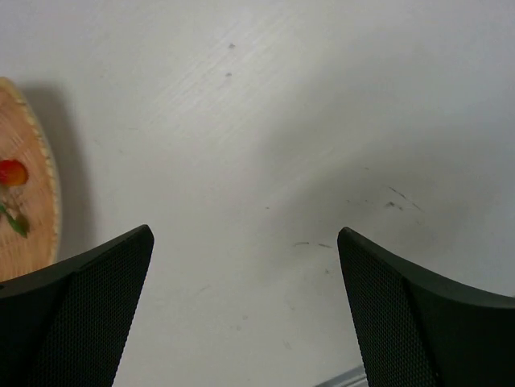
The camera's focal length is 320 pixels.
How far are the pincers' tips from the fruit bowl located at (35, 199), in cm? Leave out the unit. 27.9
